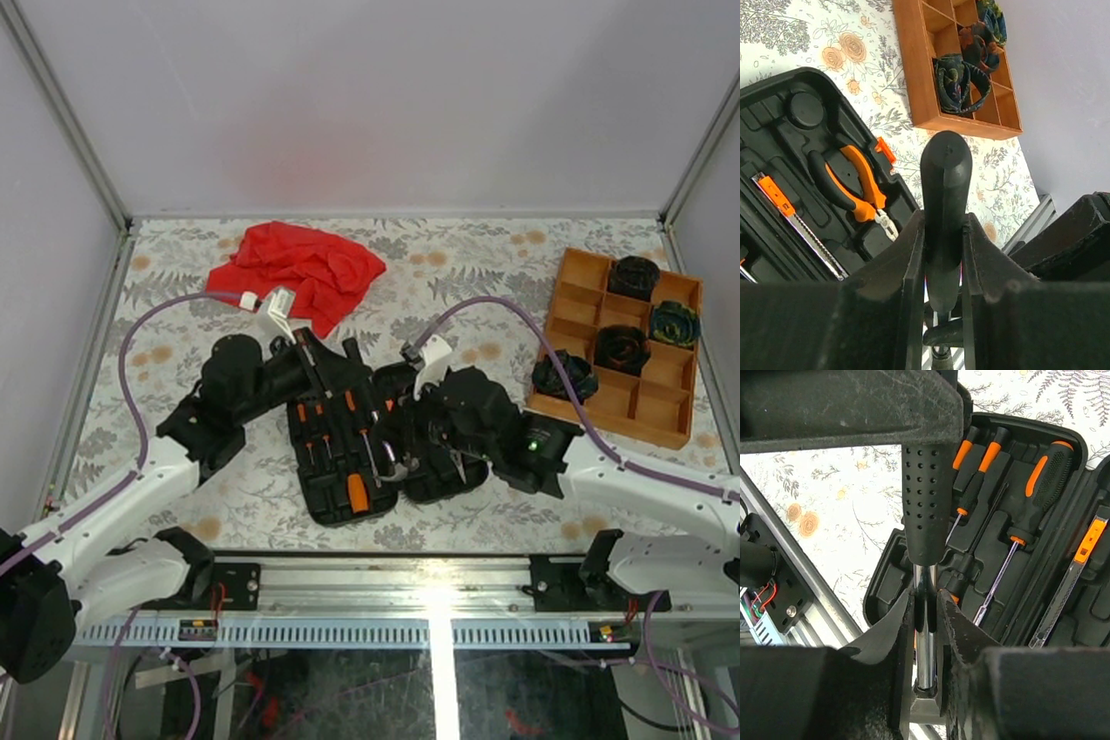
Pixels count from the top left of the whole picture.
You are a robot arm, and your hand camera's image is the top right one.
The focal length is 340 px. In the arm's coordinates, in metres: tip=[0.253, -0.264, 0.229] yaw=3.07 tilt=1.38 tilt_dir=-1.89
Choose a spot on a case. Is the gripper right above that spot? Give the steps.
Case: pixel (775, 144)
Going straight down, the gripper lands at: (748, 255)
Offset right in the picture ≈ 0.007 m
Offset up in the picture ≈ 0.102 m
Picture right, in the arm's axes = (cos(yaw), sin(yaw)) = (cos(3.07), sin(3.07)) = (-0.997, 0.072)
Picture up, in the arm's axes = (-sin(yaw), cos(yaw)) = (-0.072, -0.997)
Move = offset right × picture right + offset up × picture up = 0.007 × (-0.997, 0.072) + 0.102 × (-0.072, -0.997) = (-0.014, -0.101) m
New position = tip + move = (0.253, -0.264) + (-0.014, -0.101) = (0.239, -0.365) m
Length of the move = √((-0.014)² + (-0.101)²) = 0.102 m
Lined up (within 0.02 m)? 0.102 ≥ 0.02, so no
